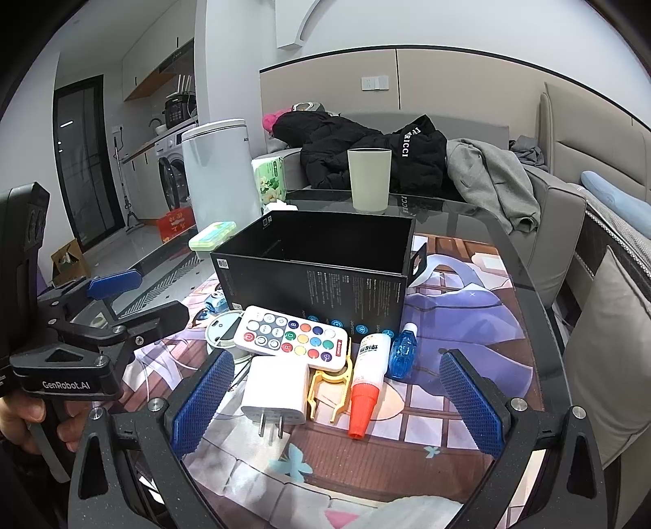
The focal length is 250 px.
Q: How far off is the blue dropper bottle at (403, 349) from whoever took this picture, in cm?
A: 17 cm
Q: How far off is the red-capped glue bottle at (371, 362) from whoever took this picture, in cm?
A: 17 cm
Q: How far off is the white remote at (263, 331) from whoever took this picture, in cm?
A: 18 cm
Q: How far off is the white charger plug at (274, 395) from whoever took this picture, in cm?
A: 14 cm
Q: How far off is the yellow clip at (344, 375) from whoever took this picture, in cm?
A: 18 cm
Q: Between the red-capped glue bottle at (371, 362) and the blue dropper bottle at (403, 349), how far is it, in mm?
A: 24 mm
